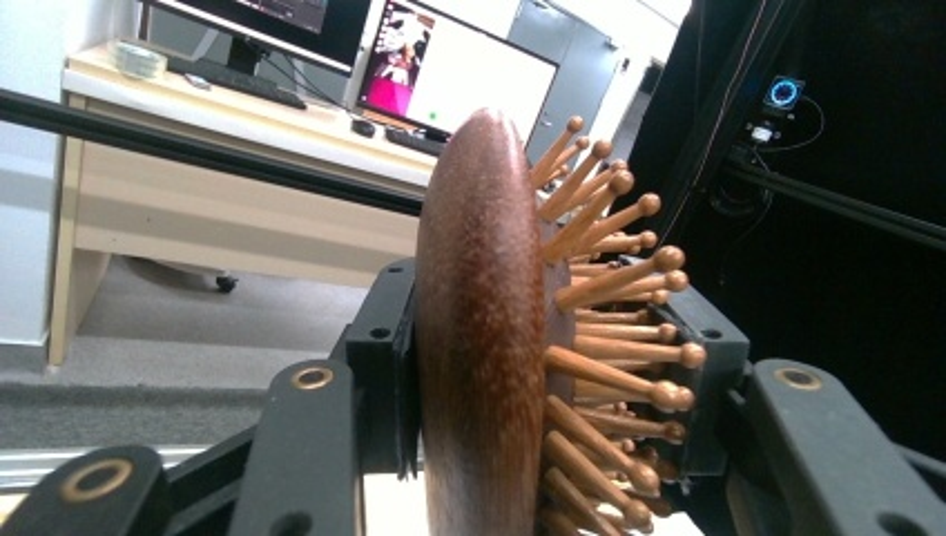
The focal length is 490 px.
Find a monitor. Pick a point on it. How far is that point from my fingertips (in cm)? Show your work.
Where the fingertips would meet: pixel (515, 300), depth ≈ 11.4 cm
Monitor: pixel (445, 72), depth ≈ 157.3 cm
Ahead = object depth − fingertip depth = 157.3 − 11.4 = 145.9 cm
Right of the fingertips ≈ -10.4 cm
Down from the fingertips ≈ -64.4 cm
Total distance = √(ahead² + right² + down²) = √(145.9² + (-10.4)² + (-64.4)²) = 159.8 cm
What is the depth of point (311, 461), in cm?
5.6
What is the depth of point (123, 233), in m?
1.131
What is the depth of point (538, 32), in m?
4.574
